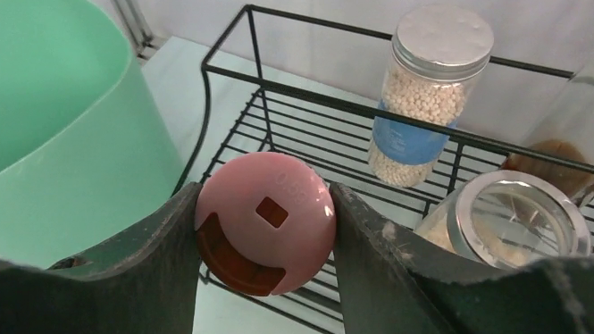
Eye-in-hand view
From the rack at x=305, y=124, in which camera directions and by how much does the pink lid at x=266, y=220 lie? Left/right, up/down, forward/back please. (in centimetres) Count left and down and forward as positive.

[5.5, 5.5, -43.5]

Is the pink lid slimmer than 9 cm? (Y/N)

Y

